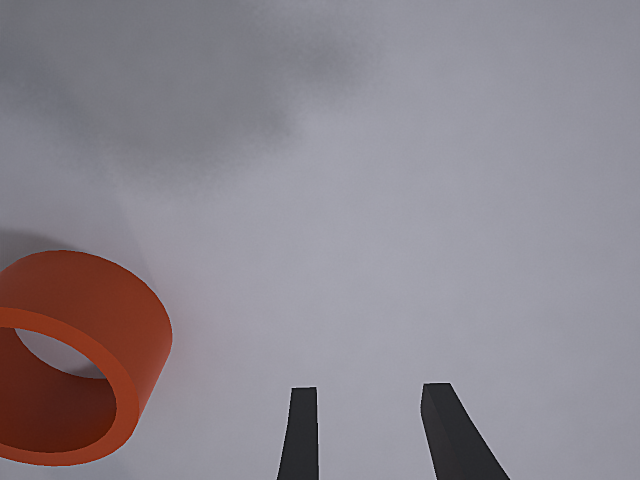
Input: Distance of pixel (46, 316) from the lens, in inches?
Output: The camera is 6.2 in from pixel (46, 316).
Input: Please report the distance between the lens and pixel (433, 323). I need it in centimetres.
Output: 22.3 cm.
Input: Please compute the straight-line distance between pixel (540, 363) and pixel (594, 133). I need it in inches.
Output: Roughly 5.4 in.
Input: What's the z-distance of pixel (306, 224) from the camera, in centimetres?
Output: About 19.5 cm.
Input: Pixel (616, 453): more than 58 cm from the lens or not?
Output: No.
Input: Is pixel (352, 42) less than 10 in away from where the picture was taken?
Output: Yes.
